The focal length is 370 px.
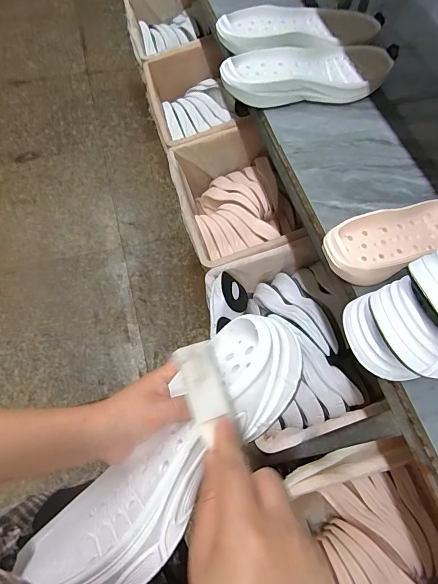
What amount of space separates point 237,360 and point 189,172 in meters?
1.025

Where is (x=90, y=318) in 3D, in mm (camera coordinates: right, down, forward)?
(-502, 105, 1425)

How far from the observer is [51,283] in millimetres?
1497

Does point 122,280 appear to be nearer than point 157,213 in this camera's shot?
Yes

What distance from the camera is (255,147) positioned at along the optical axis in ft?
3.885

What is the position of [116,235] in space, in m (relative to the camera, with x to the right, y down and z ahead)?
(-0.451, -0.250, 1.613)

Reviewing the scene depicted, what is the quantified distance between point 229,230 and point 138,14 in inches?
45.82

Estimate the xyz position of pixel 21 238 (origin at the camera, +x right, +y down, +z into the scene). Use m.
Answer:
(-0.867, -0.236, 1.604)

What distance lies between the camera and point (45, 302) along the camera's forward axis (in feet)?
4.766

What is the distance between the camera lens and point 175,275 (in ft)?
5.085

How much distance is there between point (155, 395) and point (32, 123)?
193.6cm

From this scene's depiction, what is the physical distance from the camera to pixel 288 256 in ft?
3.212

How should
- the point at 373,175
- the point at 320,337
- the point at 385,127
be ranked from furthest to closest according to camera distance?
1. the point at 320,337
2. the point at 385,127
3. the point at 373,175

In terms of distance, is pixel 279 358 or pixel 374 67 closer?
pixel 279 358

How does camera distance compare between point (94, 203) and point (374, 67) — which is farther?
point (94, 203)

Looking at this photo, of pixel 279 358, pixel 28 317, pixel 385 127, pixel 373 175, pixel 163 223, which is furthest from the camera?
pixel 163 223

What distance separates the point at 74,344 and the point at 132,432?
3.745 feet

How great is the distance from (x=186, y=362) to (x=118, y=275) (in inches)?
51.75

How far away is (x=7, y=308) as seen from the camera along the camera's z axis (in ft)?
4.616

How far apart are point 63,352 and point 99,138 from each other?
3.739 ft

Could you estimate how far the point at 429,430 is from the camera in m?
0.376

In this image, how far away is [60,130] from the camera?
1.797m

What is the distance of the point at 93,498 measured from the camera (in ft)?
1.110
